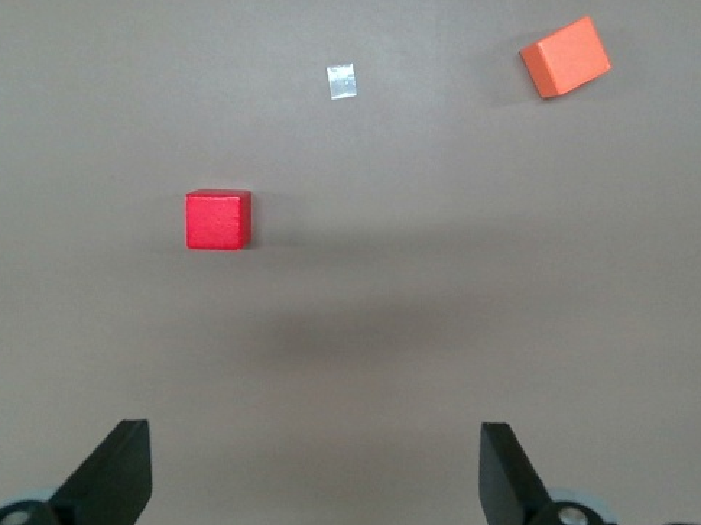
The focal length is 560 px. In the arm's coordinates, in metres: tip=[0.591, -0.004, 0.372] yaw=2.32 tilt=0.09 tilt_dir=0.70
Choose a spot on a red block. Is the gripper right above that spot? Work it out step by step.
Red block: pixel (218, 216)
Spot straight below the gripper: (344, 218)
Error right in the image ≈ -0.105 m
Error up in the image ≈ 0.013 m
Image right, in the arm's axes = (cos(yaw), sin(yaw)) = (cos(2.32), sin(2.32)) = (-0.681, 0.732)
Image up, in the arm's axes = (-sin(yaw), cos(yaw)) = (-0.732, -0.681)
Move = error right · image right + error up · image up = -0.105 · (-0.681, 0.732) + 0.013 · (-0.732, -0.681) = (0.062, -0.086) m
Goal = tip + move = (0.591, -0.004) + (0.062, -0.086) = (0.653, -0.090) m
Length of the move = √(0.062² + (-0.086)²) = 0.106 m
Lined up (within 0.02 m)? 0.106 ≥ 0.02, so no
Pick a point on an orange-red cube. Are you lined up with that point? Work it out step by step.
Orange-red cube: pixel (568, 58)
Spot straight below the gripper: (344, 218)
Error right in the image ≈ 0.190 m
Error up in the image ≈ 0.139 m
Image right, in the arm's axes = (cos(yaw), sin(yaw)) = (cos(2.32), sin(2.32)) = (-0.681, 0.732)
Image up, in the arm's axes = (-sin(yaw), cos(yaw)) = (-0.732, -0.681)
Move = error right · image right + error up · image up = 0.190 · (-0.681, 0.732) + 0.139 · (-0.732, -0.681) = (-0.231, 0.044) m
Goal = tip + move = (0.591, -0.004) + (-0.231, 0.044) = (0.360, 0.040) m
Length of the move = √((-0.231)² + 0.044²) = 0.235 m
Lined up (within 0.02 m)? 0.235 ≥ 0.02, so no
